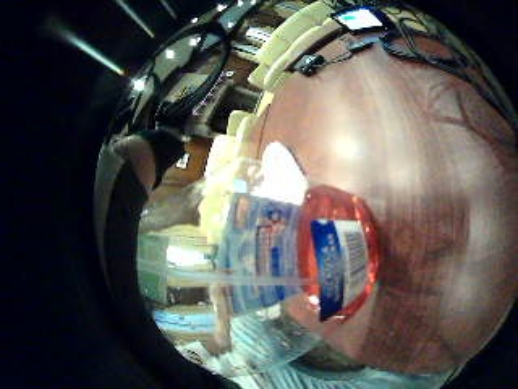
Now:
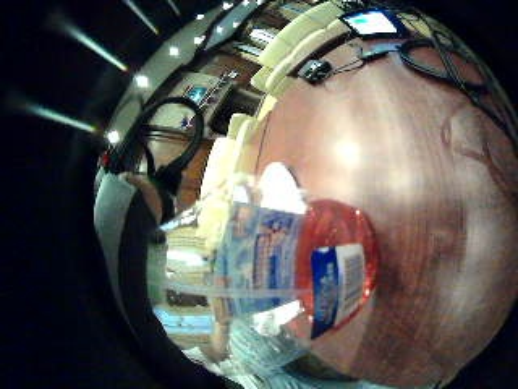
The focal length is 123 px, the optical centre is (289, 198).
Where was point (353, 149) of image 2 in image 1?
[345, 127]
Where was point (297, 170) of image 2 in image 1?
[296, 153]
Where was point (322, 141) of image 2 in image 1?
[319, 124]
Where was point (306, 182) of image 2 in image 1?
[305, 161]
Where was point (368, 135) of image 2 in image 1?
[357, 113]
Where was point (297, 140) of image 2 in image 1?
[295, 127]
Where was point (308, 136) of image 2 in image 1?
[305, 122]
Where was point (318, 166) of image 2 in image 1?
[315, 145]
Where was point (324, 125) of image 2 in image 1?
[320, 111]
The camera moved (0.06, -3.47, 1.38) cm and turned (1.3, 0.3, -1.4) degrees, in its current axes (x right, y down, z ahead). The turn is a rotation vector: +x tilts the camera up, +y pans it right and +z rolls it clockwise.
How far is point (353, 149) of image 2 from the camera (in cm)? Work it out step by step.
In image 1: (345, 127)
Lens distortion: too large to triangulate
Estimated depth ≈ 13.6 cm
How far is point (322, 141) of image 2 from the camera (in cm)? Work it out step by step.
In image 1: (319, 124)
Lens distortion: too large to triangulate
Estimated depth ≈ 18.8 cm
